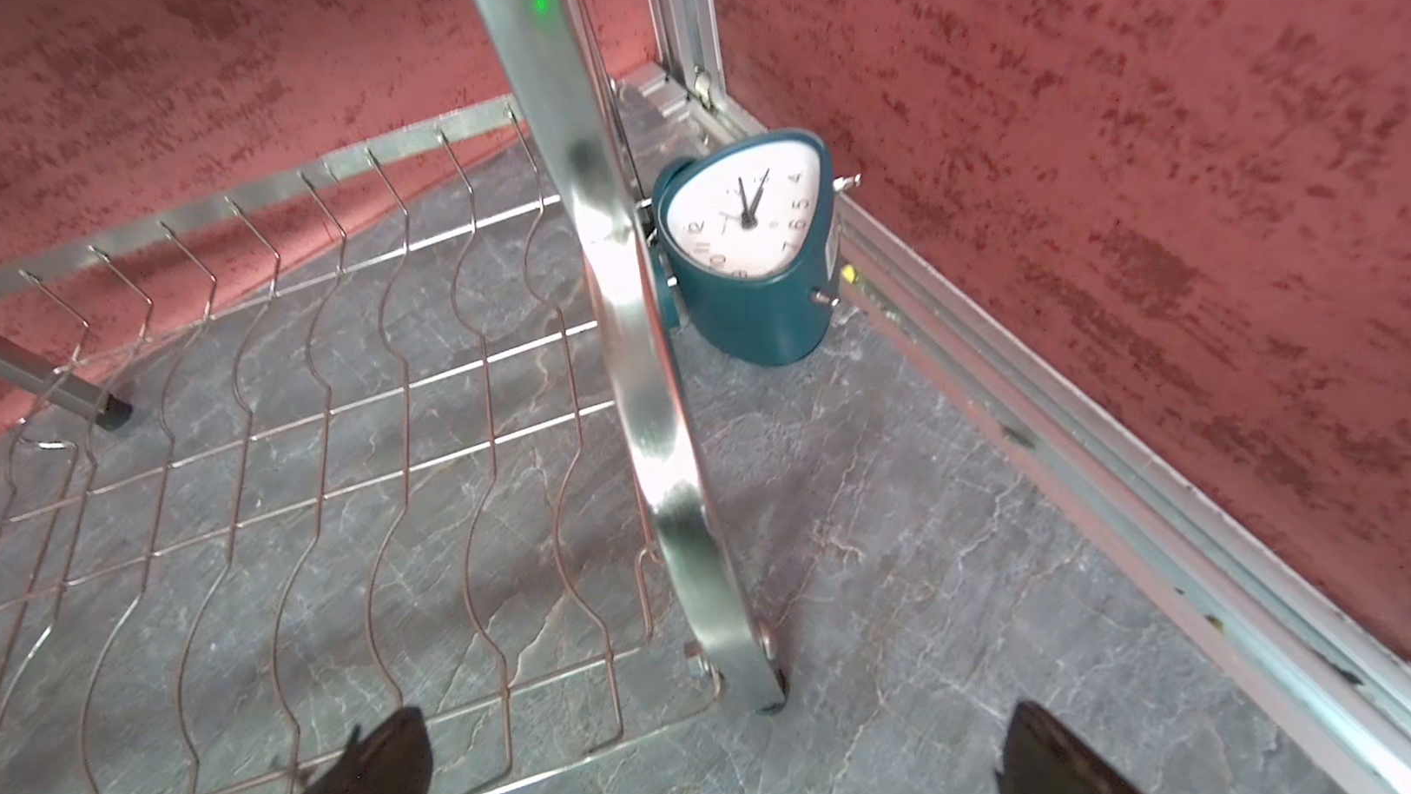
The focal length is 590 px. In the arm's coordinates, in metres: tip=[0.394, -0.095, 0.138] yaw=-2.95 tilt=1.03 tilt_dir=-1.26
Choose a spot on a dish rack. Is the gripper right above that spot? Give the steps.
Dish rack: at (257, 564)
Where the gripper would land: (776, 770)
Gap right in the picture ≈ -0.232 m
Gap up in the picture ≈ 0.081 m
Picture right, in the arm's axes = (cos(yaw), sin(yaw)) = (cos(-2.95), sin(-2.95)) = (-0.982, -0.190)
Picture up, in the arm's axes = (-sin(yaw), cos(yaw)) = (0.190, -0.982)
Move = gap right × picture right + gap up × picture up = -0.232 × (-0.982, -0.190) + 0.081 × (0.190, -0.982) = (0.243, -0.035) m
New position = tip + move = (0.394, -0.095) + (0.243, -0.035) = (0.637, -0.130) m
Length of the move = √(0.243² + (-0.035)²) = 0.246 m
Lined up (within 0.02 m)? 0.246 ≥ 0.02, so no
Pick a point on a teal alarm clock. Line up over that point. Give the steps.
Teal alarm clock: at (743, 205)
Where the gripper would land: (776, 770)
Gap right in the picture ≈ 0.006 m (measured in the arm's xy plane; from this camera angle, the point appears left of the landing spot)
Gap up in the picture ≈ 0.190 m
Picture right, in the arm's axes = (cos(yaw), sin(yaw)) = (cos(-2.95), sin(-2.95)) = (-0.982, -0.190)
Picture up, in the arm's axes = (-sin(yaw), cos(yaw)) = (0.190, -0.982)
Move = gap right × picture right + gap up × picture up = 0.006 × (-0.982, -0.190) + 0.190 × (0.190, -0.982) = (0.030, -0.188) m
New position = tip + move = (0.394, -0.095) + (0.030, -0.188) = (0.424, -0.283) m
Length of the move = √(0.030² + (-0.188)²) = 0.190 m
Lined up before the move (within 0.02 m)? 0.190 ≥ 0.02, so no
